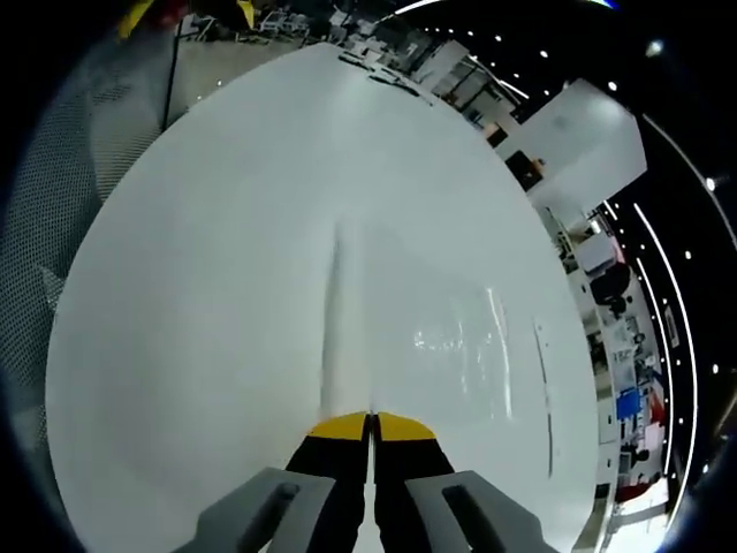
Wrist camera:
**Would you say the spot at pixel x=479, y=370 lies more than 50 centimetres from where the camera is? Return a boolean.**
False

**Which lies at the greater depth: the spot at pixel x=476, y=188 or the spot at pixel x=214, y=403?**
The spot at pixel x=476, y=188.

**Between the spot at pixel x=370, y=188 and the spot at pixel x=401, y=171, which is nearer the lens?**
The spot at pixel x=370, y=188.

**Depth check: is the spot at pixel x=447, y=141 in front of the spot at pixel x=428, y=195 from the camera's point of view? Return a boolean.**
False

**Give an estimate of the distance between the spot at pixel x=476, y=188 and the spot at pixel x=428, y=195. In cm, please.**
23.4 centimetres.

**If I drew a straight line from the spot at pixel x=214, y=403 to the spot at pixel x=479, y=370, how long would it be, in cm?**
23.5 centimetres.

